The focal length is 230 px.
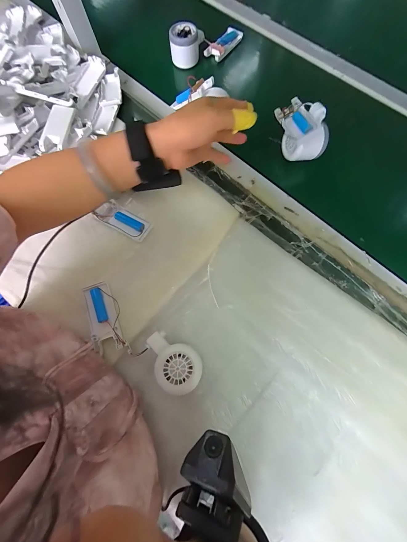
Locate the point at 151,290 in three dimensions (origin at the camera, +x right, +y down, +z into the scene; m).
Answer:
(-0.080, 0.031, 0.357)

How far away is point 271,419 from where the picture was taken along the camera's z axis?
30.5 centimetres

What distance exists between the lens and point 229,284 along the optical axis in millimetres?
360

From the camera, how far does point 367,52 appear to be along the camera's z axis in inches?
26.55

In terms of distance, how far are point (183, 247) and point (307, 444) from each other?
31.7cm

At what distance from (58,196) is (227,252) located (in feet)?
0.78

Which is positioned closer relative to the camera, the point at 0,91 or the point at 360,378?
the point at 360,378

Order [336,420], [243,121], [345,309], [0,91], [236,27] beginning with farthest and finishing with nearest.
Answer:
1. [236,27]
2. [0,91]
3. [345,309]
4. [336,420]
5. [243,121]

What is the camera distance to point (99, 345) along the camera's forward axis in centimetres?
32.2

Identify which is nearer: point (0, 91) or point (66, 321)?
point (66, 321)

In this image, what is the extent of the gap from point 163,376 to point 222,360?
9.2cm

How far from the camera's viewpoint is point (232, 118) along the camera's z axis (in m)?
0.26

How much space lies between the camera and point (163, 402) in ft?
1.01

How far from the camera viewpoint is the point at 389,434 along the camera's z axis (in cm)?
29.7

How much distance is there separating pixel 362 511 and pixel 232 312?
0.27 m

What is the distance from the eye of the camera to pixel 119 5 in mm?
837

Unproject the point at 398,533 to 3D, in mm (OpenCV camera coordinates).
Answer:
(222, 299, 264)

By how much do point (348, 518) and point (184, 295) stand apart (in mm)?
330

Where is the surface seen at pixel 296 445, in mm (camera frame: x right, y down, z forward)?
(118, 220, 293)

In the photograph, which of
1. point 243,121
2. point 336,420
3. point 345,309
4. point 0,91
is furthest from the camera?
point 0,91

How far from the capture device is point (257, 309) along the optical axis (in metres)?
0.34

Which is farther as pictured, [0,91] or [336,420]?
[0,91]

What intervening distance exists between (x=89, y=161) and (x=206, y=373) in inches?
11.99
